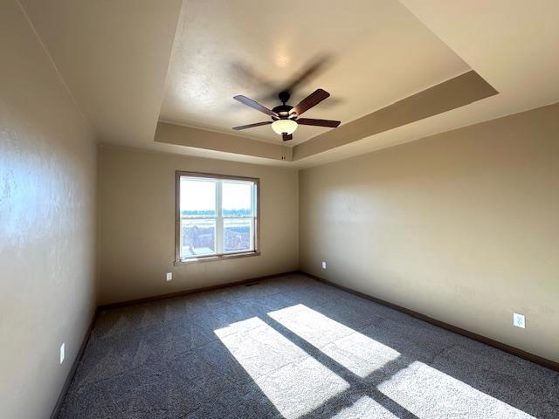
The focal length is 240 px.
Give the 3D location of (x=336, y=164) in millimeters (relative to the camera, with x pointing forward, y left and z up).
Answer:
(4469, -1057, 831)

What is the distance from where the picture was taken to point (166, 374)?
2.09 m

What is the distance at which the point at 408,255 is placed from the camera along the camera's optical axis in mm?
3369

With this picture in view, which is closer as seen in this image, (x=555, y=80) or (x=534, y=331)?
(x=555, y=80)

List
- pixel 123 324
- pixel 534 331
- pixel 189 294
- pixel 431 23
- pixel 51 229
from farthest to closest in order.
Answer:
pixel 189 294 → pixel 123 324 → pixel 534 331 → pixel 51 229 → pixel 431 23

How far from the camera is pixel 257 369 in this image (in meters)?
2.15

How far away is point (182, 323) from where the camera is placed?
9.87 feet

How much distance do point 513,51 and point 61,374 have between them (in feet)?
12.5

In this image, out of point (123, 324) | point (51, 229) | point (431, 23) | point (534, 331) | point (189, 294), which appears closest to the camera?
point (431, 23)

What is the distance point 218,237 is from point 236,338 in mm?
2084

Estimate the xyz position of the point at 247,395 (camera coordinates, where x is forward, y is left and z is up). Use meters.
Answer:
(1.85, 0.24, -1.42)

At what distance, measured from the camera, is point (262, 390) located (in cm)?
190

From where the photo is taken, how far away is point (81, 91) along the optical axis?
1.99 metres

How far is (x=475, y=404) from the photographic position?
1.76m

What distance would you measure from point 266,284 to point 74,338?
2897mm

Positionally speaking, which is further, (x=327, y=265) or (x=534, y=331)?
(x=327, y=265)

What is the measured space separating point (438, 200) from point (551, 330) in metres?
1.56

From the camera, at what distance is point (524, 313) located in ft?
7.78

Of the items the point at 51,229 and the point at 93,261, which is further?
the point at 93,261

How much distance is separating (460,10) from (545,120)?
1.87 m

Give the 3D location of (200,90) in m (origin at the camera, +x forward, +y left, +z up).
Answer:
(2.50, 0.82, 1.23)

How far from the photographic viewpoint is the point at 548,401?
5.89 ft

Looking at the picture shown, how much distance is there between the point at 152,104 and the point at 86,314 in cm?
235
